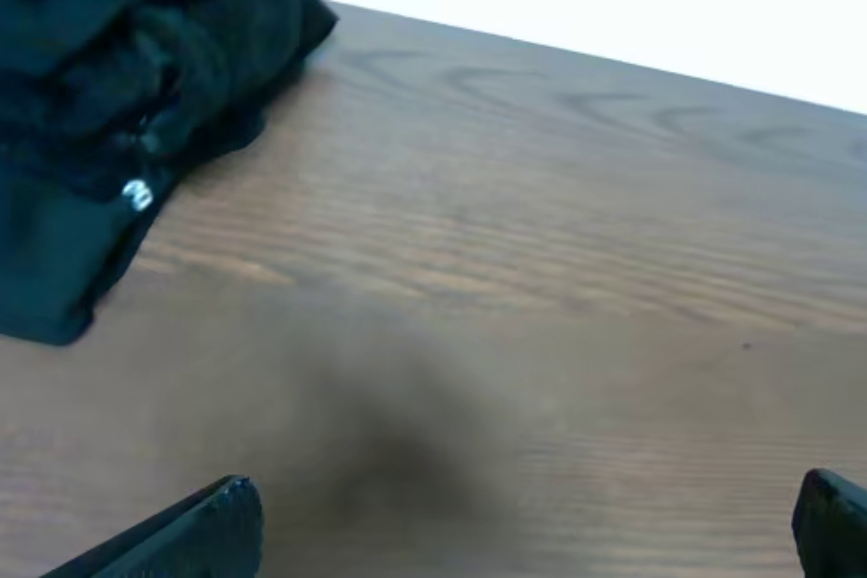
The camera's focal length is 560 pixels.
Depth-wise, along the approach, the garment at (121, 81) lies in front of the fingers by 19.9 centimetres.
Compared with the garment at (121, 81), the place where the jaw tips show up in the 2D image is lower.
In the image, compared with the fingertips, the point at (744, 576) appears lower.
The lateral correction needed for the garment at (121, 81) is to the left.
